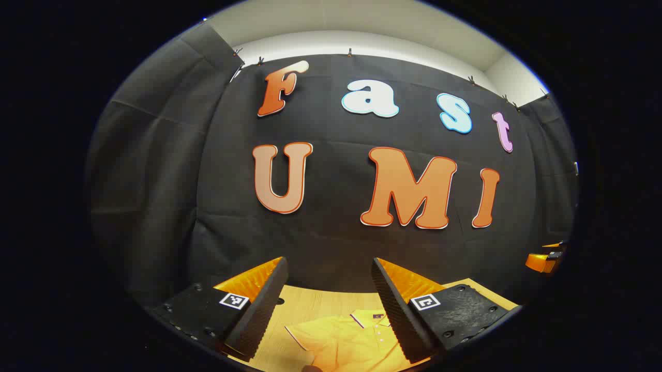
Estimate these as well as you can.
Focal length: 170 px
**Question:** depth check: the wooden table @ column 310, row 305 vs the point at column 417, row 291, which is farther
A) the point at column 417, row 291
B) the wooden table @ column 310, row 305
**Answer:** B

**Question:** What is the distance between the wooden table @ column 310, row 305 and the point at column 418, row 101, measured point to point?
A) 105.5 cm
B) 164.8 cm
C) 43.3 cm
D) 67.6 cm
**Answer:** A

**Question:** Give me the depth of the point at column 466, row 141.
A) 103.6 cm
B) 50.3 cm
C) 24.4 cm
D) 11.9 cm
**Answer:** B

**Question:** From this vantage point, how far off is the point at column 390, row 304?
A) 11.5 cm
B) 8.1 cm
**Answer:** B

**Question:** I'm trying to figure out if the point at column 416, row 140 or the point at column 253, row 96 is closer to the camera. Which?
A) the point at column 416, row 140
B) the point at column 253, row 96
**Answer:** A

